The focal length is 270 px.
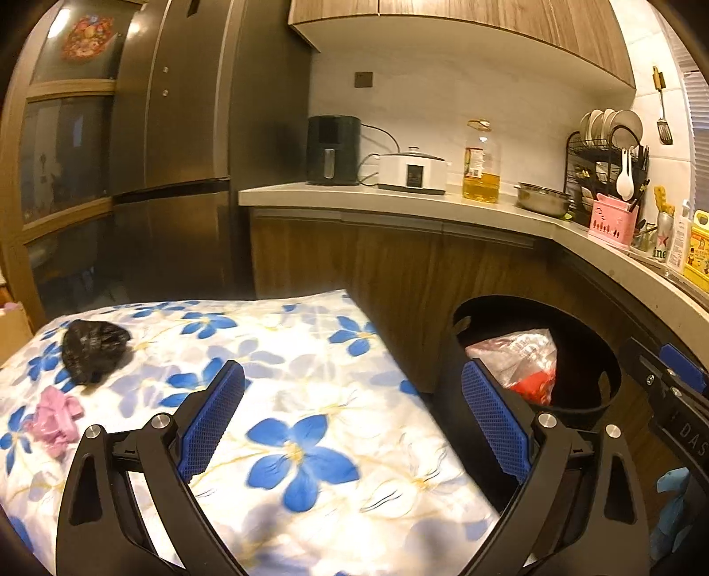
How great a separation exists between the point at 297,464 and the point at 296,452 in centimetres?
1.3

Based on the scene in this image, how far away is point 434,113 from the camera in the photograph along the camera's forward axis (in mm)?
1038

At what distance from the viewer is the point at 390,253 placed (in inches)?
31.13

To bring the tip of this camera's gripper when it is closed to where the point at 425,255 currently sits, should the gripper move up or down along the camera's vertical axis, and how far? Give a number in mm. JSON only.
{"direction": "up", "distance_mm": 133}

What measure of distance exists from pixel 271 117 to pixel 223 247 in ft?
1.813

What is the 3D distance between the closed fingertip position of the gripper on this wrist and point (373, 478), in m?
0.130

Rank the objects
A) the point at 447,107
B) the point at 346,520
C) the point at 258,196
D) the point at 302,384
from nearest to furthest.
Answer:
1. the point at 346,520
2. the point at 302,384
3. the point at 258,196
4. the point at 447,107

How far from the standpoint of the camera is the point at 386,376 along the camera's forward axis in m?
0.320

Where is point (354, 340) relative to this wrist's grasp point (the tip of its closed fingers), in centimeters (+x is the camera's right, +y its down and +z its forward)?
(0.3, 3.8, 26.0)

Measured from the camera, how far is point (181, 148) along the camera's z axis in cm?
65.3

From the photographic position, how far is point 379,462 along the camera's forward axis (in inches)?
7.87

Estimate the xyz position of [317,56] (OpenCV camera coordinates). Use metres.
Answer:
(-0.177, -1.196, 1.014)

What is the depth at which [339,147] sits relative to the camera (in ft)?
3.252

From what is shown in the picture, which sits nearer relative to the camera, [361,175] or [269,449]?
[269,449]

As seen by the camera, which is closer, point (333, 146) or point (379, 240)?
point (379, 240)

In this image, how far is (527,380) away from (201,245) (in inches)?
35.27

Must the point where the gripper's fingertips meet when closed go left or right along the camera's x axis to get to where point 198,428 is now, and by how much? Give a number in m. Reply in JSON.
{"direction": "left", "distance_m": 0.047}

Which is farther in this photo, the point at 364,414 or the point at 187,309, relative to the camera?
the point at 187,309

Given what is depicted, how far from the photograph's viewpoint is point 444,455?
0.693 feet

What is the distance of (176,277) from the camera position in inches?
33.87

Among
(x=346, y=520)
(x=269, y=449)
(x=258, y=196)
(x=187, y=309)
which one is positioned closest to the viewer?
(x=346, y=520)

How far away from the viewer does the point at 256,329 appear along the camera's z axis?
0.389 meters

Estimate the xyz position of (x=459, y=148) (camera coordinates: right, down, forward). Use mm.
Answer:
(494, -656, 1077)

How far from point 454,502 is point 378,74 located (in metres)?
1.479

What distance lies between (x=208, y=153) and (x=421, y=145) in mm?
911

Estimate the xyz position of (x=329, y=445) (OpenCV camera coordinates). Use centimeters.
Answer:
(-2.1, 13.8, 21.3)

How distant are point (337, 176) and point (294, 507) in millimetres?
1049
